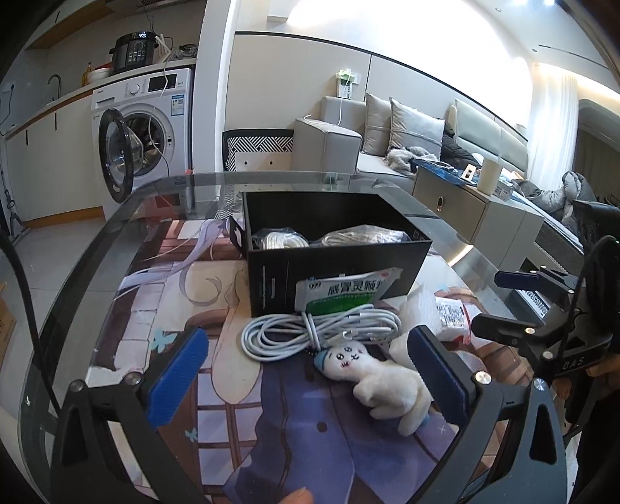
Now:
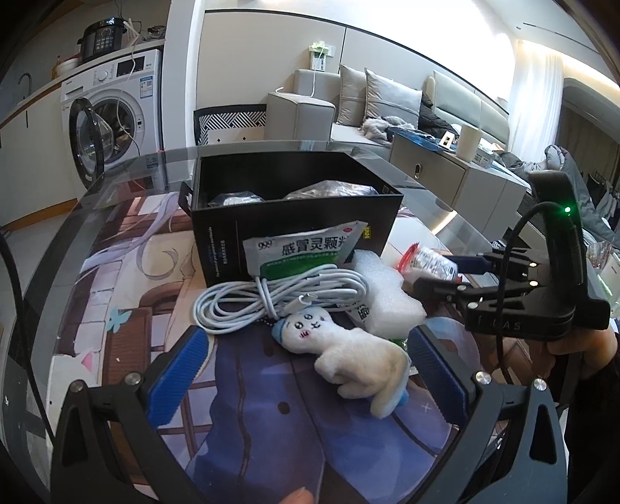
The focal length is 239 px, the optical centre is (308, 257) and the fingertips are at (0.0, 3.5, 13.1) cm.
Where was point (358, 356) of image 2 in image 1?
[391, 383]
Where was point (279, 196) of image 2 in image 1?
[319, 235]
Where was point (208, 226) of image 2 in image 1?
[262, 265]
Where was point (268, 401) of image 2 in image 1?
[308, 421]
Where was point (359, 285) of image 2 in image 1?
[393, 324]
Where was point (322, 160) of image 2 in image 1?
[359, 202]
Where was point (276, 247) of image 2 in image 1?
[324, 288]
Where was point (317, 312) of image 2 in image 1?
[355, 345]
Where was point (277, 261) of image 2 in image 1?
[323, 299]
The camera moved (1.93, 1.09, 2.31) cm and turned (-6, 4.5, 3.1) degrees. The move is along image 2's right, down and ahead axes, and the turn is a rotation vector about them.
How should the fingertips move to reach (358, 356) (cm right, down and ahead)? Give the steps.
Match in image 1: (391, 383)
Lens distortion: too large to triangulate
Estimated depth ≈ 11.5 cm
Right of the camera ≈ 2.6 cm
Down from the camera ≈ 5.2 cm
From the fingertips = (right, down, depth) − fingertips = (2.6, 5.2, 11.5) − (0.0, 3.5, 13.1) = (2.6, 1.7, -1.6) cm
If I closed now, would that point be between the fingertips? maybe
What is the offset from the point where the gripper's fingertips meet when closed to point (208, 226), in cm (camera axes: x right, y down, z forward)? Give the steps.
Match in image 1: (262, 265)
Lens distortion: too large to triangulate
Estimated depth ≈ 15.0 cm
Right of the camera ≈ -6.8 cm
Down from the camera ≈ -2.1 cm
From the fingertips = (right, down, depth) − fingertips = (-6.8, -2.1, 15.0) − (0.0, 3.5, 13.1) = (-6.8, -5.6, 1.9) cm
If I closed now, would that point be between the fingertips? no
